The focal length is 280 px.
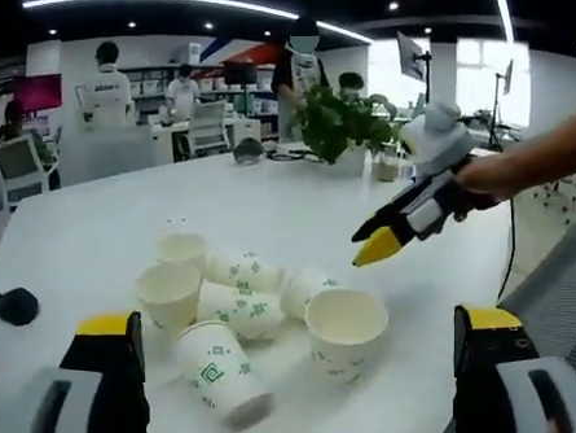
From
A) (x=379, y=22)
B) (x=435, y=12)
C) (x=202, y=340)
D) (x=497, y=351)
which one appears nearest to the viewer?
(x=497, y=351)

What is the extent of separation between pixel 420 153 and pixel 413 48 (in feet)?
7.410

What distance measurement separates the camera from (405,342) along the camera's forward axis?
0.280 meters

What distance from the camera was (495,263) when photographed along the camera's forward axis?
393mm

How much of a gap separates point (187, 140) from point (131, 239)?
8.759ft

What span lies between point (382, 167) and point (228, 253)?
2.179 feet

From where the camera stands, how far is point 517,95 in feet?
11.285

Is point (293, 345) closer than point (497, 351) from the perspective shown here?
No

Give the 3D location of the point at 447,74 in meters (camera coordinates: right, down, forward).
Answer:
(3.342, -2.876, 4.462)

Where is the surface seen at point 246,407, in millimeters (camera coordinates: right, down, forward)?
(-35, 157, 183)

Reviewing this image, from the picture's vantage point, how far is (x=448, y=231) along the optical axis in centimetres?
52.4

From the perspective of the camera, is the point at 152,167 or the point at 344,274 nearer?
the point at 344,274

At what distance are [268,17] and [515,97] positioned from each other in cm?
535.8

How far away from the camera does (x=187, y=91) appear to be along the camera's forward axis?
148.84 inches

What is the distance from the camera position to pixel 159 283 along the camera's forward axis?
0.871 ft

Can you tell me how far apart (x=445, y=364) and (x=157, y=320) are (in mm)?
314

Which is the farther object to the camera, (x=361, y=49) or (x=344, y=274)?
(x=361, y=49)

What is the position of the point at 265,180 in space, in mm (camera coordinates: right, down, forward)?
(-71, -114, 875)

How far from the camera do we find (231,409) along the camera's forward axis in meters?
0.172

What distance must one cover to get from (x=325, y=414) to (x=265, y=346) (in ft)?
0.353

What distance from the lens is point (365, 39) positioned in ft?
17.304

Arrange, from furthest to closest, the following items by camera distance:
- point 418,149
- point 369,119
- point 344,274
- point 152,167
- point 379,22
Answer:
point 379,22 > point 152,167 > point 369,119 > point 344,274 > point 418,149

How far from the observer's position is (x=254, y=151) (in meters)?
1.074
